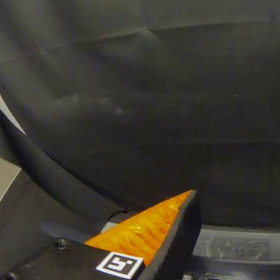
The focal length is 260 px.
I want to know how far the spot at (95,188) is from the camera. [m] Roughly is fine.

The depth is 1.07 meters.

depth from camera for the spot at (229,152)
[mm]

About 747 millimeters.

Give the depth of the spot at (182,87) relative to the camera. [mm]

The depth is 667 millimeters.

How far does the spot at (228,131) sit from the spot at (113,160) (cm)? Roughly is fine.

42 centimeters or so.

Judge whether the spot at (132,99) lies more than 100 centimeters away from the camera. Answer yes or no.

no

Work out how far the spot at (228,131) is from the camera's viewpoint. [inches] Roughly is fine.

27 inches.

